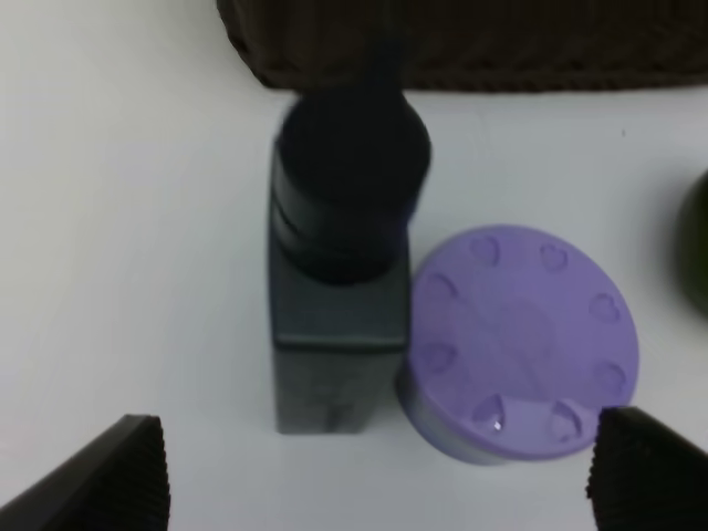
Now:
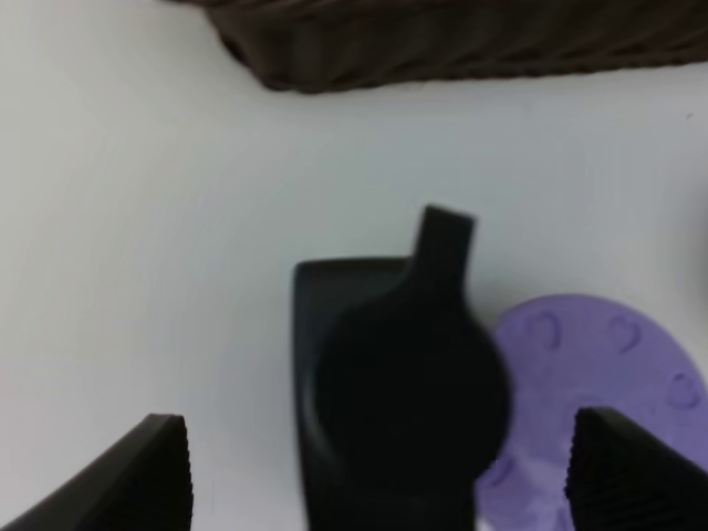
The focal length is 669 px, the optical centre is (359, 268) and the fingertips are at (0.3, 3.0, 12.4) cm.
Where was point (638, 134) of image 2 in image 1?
[581, 143]
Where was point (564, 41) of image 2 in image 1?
[513, 56]
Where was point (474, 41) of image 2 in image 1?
[433, 44]
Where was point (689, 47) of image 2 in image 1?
[621, 67]
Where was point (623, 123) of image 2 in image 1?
[567, 133]
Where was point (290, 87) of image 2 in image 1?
[281, 84]
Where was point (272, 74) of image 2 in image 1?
[268, 64]
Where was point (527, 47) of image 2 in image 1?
[481, 54]
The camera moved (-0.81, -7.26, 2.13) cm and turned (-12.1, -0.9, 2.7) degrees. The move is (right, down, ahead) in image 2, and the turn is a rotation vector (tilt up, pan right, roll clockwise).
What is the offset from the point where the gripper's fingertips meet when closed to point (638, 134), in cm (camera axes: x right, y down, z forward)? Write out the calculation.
In image 1: (581, 143)
Lens distortion: small
Without the rotation = (581, 143) rotated by (12.1, 0.9, -2.7) degrees = (598, -24)
Shift in y = -24 - 134 = -158 px
Pixels from centre = -24 - 268 = -292 px
Depth = (focal length * move down - pixels from centre * move ahead) / shift = (669 * (-7.26) - (-292) * 2.13) / (-158) = (-4856.94 - (-621.96)) / (-158) = -4234.98 / (-158) = 26.8 cm
Right of the camera = (x - centre x) * depth / focal length = (638 - 359) * 26.8 / 669 = 11.2 cm
Down from the camera = (y - centre y) * depth / focal length = (134 - 268) * 26.8 / 669 = -5.4 cm
From the fingertips = (right, down, depth) - fingertips = (11.2, -5.4, 26.8) - (0.3, 3.0, 12.4) = (10.9, -8.4, 14.4) cm
Between the fingers? no
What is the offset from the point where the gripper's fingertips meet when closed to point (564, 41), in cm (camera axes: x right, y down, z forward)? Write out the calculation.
In image 1: (513, 56)
Lens distortion: small
Without the rotation = (513, 56) rotated by (12.1, 0.9, -2.7) degrees = (525, -123)
Shift in y = -123 - 41 = -164 px
Pixels from centre = -123 - 268 = -391 px
Depth = (focal length * move down - pixels from centre * move ahead) / shift = (669 * (-7.26) - (-391) * 2.13) / (-164) = (-4856.94 - (-832.83)) / (-164) = -4024.11 / (-164) = 24.5 cm
Right of the camera: about 7.5 cm
Down from the camera: about -8.2 cm
From the fingertips = (right, down, depth) - fingertips = (7.5, -8.2, 24.5) - (0.3, 3.0, 12.4) = (7.2, -11.2, 12.1) cm
Between the fingers? no
